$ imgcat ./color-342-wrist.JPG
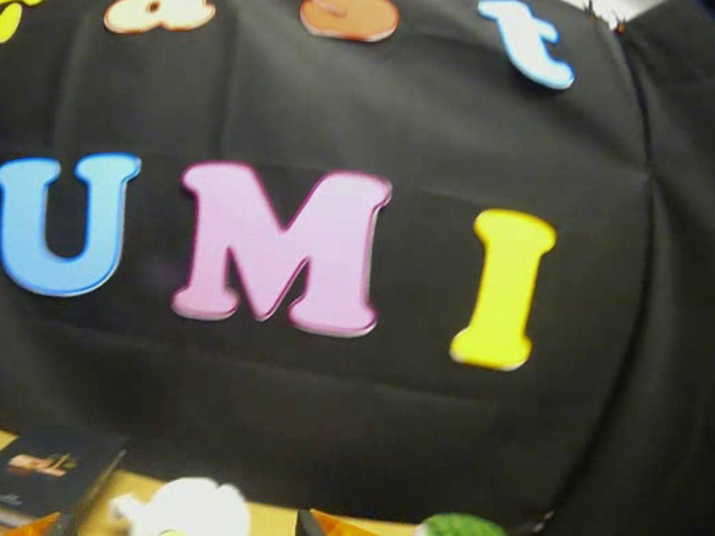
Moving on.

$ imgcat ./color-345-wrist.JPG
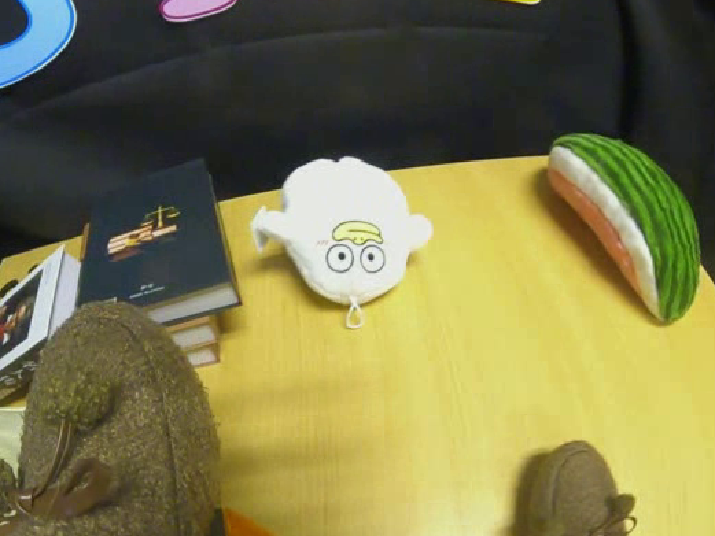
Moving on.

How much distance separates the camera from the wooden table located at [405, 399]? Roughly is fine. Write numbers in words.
four hundred twenty-one millimetres

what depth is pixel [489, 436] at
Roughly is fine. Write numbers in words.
three hundred eighty-two millimetres

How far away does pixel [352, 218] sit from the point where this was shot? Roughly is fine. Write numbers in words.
four hundred seventy-eight millimetres

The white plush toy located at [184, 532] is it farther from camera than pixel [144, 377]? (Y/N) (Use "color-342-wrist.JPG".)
N

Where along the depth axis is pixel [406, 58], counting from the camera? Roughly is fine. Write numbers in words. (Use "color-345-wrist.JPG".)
six hundred ninety-six millimetres

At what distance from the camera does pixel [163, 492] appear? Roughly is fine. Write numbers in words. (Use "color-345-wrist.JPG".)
one hundred millimetres

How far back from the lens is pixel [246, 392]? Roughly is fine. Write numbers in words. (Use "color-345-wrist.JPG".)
four hundred thirty-seven millimetres

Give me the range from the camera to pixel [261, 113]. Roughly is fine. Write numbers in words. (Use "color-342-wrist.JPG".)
seven hundred seventy millimetres

